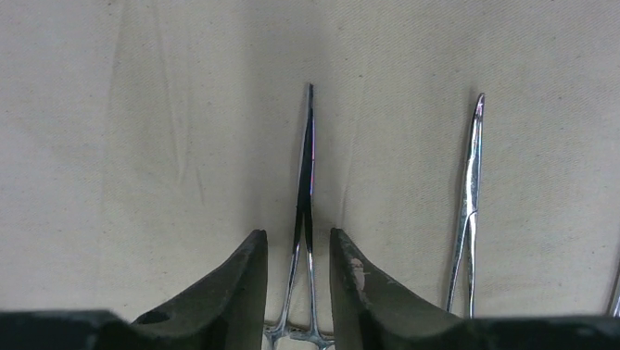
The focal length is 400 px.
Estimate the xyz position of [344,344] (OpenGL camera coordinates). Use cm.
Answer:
(0.8, -3.9, -9.2)

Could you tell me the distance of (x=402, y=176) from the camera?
0.141 metres

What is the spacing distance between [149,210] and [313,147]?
67 mm

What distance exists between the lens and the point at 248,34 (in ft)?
0.418

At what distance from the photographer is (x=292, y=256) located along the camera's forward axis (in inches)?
6.01

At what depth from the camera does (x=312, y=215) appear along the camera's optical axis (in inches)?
5.78

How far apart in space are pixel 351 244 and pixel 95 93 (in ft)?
0.327

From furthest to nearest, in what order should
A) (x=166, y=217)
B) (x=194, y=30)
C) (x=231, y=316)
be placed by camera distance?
1. (x=166, y=217)
2. (x=194, y=30)
3. (x=231, y=316)

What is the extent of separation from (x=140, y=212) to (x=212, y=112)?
4.9 centimetres

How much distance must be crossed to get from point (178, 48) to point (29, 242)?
4.00 inches

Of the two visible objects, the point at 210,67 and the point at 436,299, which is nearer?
the point at 210,67

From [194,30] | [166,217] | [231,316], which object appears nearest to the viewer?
[231,316]

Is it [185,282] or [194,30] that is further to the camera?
[185,282]

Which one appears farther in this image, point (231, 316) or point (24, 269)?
point (24, 269)

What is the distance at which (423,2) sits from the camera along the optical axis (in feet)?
0.403

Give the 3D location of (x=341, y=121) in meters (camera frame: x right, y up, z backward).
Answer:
(0.010, 0.018, -0.135)

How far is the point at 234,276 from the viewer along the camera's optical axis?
0.314 feet

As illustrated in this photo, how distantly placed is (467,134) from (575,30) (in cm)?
4.3

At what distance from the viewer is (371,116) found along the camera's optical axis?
0.134 meters

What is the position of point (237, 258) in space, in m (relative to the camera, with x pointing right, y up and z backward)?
(-0.020, -0.023, -0.109)

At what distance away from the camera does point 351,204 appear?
0.145m

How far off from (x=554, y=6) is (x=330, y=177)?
86mm

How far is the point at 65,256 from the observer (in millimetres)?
158
